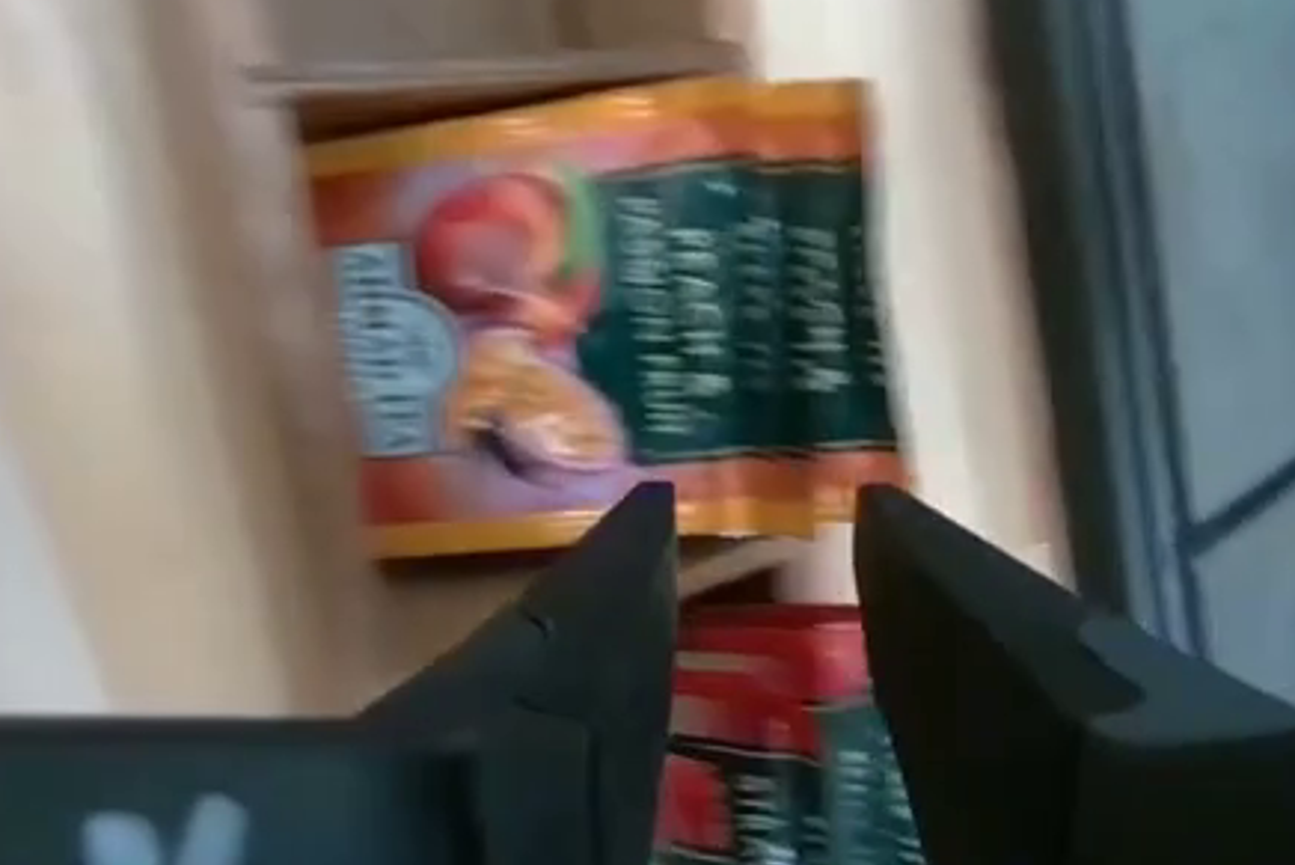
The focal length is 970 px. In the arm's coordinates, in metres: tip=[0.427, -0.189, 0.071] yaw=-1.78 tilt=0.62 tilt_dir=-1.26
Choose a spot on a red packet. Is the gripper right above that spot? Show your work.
Red packet: pixel (747, 732)
Spot straight below the gripper: (611, 463)
Gap right in the image ≈ 0.010 m
Gap up in the image ≈ -0.036 m
Image right, in the arm's axes = (cos(yaw), sin(yaw)) = (cos(-1.78), sin(-1.78)) = (-0.208, -0.978)
Image up, in the arm's axes = (-sin(yaw), cos(yaw)) = (0.978, -0.208)
Move = gap right × image right + gap up × image up = 0.010 × (-0.208, -0.978) + (-0.036) × (0.978, -0.208) = (-0.037, -0.002) m
New position = tip + move = (0.427, -0.189) + (-0.037, -0.002) = (0.390, -0.191) m
Distance to move = √((-0.037)² + (-0.002)²) = 0.037 m
Lined up (within 0.02 m)? 0.037 ≥ 0.02, so no
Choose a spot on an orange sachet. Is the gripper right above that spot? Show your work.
Orange sachet: pixel (598, 316)
Spot straight below the gripper: (611, 463)
Gap right in the image ≈ -0.003 m
Gap up in the image ≈ 0.021 m
Image right, in the arm's axes = (cos(yaw), sin(yaw)) = (cos(-1.78), sin(-1.78)) = (-0.208, -0.978)
Image up, in the arm's axes = (-sin(yaw), cos(yaw)) = (0.978, -0.208)
Move = gap right × image right + gap up × image up = -0.003 × (-0.208, -0.978) + 0.021 × (0.978, -0.208) = (0.021, -0.001) m
New position = tip + move = (0.427, -0.189) + (0.021, -0.001) = (0.448, -0.190) m
Distance to move = √(0.021² + (-0.001)²) = 0.021 m
Lined up (within 0.02 m)? 0.021 ≥ 0.02, so no
